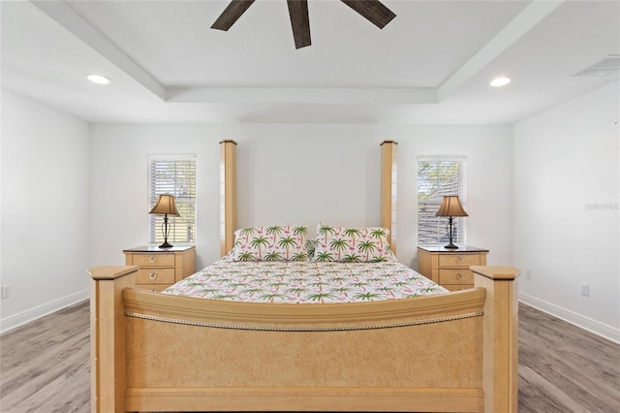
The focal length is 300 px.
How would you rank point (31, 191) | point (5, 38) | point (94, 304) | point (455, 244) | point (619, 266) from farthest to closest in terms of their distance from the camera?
point (455, 244), point (31, 191), point (619, 266), point (5, 38), point (94, 304)

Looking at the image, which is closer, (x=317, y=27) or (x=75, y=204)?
(x=317, y=27)

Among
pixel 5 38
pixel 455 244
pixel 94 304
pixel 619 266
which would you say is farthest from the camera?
pixel 455 244

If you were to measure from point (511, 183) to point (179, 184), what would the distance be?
4245mm

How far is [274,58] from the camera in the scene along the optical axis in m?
2.51

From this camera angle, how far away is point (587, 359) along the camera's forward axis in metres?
2.22

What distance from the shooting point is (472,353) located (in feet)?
4.50

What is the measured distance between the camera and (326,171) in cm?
380

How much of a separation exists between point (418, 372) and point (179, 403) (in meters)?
1.07

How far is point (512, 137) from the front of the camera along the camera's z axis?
12.6 feet

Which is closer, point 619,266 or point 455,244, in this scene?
point 619,266

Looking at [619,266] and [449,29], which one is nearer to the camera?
[449,29]

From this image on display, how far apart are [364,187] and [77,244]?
140 inches

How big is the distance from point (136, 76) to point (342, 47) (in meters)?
1.77

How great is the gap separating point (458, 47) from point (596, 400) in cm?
247

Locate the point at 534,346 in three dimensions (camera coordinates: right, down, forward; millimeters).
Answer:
(1796, 1121, 2418)

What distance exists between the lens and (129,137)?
384cm

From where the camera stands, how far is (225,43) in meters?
2.28

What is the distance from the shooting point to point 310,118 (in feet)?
11.8

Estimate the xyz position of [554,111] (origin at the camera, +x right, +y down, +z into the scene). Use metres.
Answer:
(2.62, -1.01, 3.23)

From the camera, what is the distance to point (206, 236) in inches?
150

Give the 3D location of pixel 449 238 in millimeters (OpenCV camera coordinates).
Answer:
(1685, 391, 3633)

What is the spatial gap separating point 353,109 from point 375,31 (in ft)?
3.75
